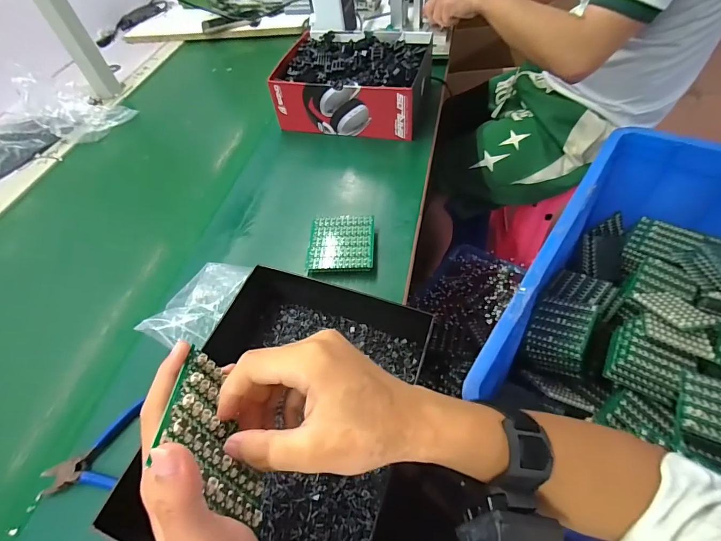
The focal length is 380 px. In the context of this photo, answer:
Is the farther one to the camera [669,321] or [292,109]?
[292,109]

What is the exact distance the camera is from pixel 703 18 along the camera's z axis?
2.150 feet

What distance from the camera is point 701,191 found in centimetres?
66.4

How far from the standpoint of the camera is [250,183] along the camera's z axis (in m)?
0.612

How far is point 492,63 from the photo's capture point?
1400mm

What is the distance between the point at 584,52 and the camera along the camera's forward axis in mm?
647

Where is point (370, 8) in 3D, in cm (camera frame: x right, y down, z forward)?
(2.4, -63.9, 93.0)

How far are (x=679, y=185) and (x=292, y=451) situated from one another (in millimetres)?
803

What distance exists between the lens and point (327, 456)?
0.204 meters

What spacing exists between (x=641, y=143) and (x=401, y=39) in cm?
46.0

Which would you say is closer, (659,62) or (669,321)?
(669,321)

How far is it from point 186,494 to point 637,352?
57.1 centimetres

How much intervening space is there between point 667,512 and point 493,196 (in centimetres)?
78.5

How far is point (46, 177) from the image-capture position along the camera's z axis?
71.2cm

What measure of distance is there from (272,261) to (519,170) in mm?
643

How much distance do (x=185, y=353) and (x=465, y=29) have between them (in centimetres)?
151.4

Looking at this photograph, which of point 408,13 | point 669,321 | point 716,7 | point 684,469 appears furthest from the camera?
point 408,13

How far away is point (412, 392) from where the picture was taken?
0.234 metres

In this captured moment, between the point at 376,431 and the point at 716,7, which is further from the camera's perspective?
the point at 716,7

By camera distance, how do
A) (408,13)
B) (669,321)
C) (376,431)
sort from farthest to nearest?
(408,13) > (669,321) > (376,431)

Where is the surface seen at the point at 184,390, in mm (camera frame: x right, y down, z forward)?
(-103, 70, 223)

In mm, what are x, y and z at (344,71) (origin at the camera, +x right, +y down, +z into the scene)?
(-27, -329, 632)

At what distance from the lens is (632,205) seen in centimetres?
73.7
